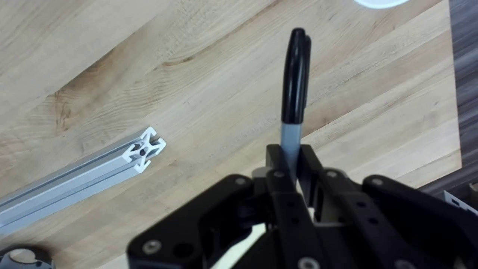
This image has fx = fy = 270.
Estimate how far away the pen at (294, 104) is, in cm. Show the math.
Real span ~ 1.4 cm
Endpoints: (282, 103), (306, 106)
Apparent span = sqrt((306 - 282)**2 + (106 - 103)**2) = 24 px
Depth = focal length * real span / apparent span = 270 * 1.4 / 24 = 15.8 cm
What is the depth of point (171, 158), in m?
0.403
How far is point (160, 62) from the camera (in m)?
0.312
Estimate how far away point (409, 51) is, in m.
0.355
